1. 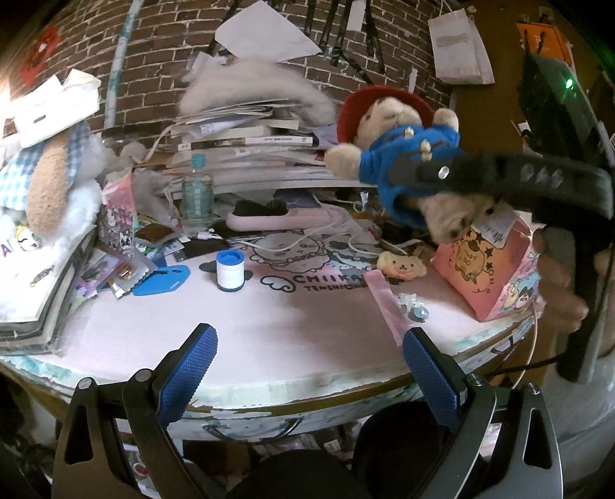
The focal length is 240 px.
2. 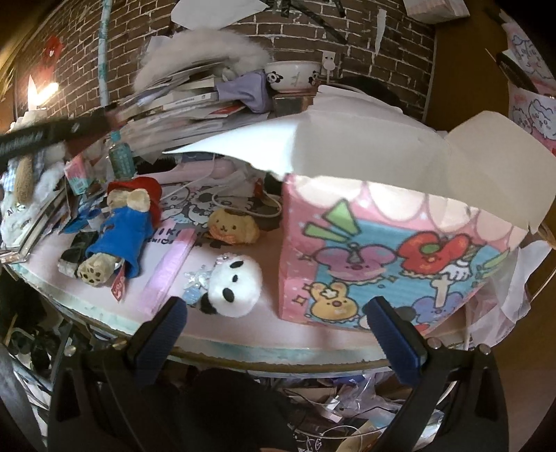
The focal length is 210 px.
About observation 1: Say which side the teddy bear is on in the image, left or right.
right
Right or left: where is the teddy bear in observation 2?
left
